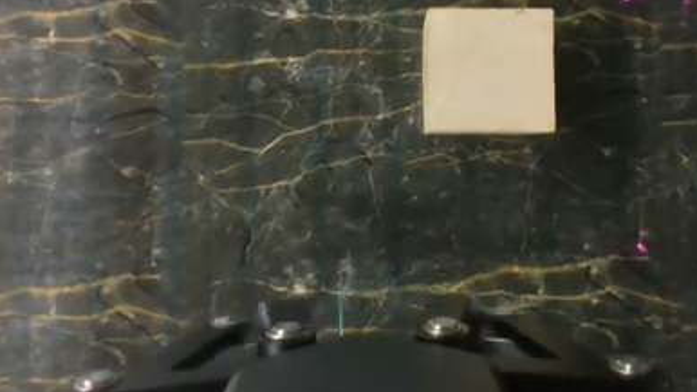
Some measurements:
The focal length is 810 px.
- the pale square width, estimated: 61mm.
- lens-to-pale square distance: 382mm.
